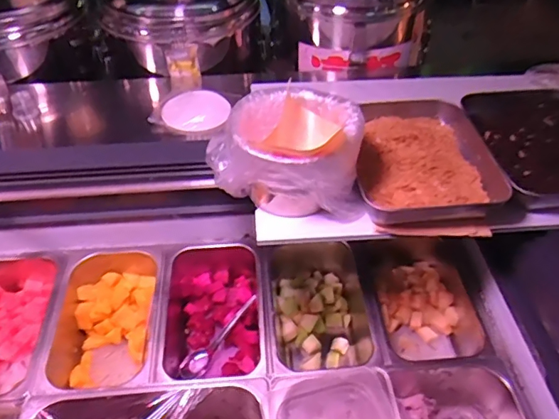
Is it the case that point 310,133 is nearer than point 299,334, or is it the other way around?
point 310,133

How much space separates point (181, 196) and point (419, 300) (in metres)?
0.443

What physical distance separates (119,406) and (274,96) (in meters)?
0.481

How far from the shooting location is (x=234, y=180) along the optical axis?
2.220 feet

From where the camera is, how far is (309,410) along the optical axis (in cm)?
68.1

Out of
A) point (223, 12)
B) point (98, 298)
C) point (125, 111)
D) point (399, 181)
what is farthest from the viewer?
point (125, 111)

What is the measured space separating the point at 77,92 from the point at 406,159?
73.4 centimetres

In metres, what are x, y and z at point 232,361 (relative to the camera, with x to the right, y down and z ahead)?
(-0.075, 0.243, 0.819)

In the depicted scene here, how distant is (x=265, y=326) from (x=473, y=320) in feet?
1.095

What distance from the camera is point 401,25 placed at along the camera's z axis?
39.73 inches

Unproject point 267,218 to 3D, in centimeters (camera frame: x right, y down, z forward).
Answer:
(-1.7, 1.2, 69.7)

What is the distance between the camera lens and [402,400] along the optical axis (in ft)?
2.448

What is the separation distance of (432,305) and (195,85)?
591mm

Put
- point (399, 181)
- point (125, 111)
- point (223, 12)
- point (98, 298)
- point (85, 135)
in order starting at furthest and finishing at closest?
point (85, 135) → point (125, 111) → point (223, 12) → point (98, 298) → point (399, 181)

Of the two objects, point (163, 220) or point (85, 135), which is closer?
point (163, 220)

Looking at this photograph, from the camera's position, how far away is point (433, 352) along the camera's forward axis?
825 millimetres

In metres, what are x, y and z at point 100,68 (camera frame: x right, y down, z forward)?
(-0.384, -0.303, 1.104)

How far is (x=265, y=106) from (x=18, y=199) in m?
0.459

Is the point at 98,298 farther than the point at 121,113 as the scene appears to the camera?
No

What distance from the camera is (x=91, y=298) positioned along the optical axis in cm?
85.7

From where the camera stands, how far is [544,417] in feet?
2.173

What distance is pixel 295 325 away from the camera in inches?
34.02

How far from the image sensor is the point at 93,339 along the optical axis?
0.843 metres
